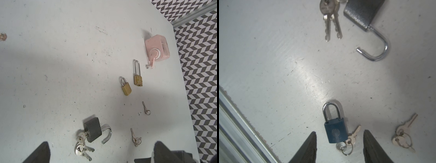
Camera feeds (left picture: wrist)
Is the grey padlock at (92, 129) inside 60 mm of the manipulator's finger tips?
no
